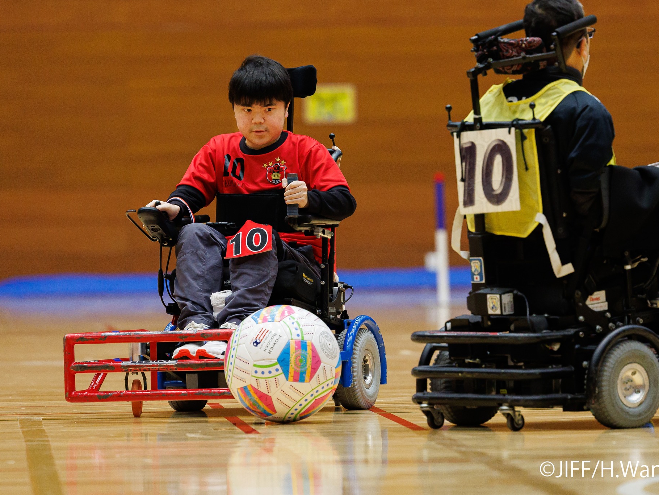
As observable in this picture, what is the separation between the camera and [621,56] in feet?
90.5

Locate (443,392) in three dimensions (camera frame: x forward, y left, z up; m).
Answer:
(6.51, -0.38, -0.48)

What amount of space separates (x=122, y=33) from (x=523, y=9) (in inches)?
224

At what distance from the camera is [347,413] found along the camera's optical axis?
7535mm

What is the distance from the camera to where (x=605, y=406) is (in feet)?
19.8

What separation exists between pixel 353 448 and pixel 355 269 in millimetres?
21811

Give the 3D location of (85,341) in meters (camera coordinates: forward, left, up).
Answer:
(7.32, 0.92, -0.35)

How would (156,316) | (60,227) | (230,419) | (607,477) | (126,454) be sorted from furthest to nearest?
(60,227) → (156,316) → (230,419) → (126,454) → (607,477)

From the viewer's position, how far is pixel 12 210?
2731cm

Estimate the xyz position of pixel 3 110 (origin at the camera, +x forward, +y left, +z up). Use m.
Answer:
(27.42, 4.59, 1.93)

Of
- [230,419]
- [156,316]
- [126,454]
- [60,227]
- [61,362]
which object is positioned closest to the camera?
[126,454]

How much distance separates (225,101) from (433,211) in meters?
3.34

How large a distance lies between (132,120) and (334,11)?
10.6 ft

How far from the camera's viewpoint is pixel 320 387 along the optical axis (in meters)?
6.72

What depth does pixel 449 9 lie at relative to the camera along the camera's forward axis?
27382mm

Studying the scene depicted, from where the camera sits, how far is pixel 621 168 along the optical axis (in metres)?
6.31

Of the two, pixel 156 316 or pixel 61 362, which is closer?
pixel 61 362

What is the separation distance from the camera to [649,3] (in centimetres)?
2741

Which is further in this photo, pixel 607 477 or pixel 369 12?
pixel 369 12

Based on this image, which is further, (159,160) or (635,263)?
(159,160)

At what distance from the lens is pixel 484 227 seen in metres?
6.68

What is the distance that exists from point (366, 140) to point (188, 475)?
74.7ft

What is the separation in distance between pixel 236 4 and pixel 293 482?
22.6 metres
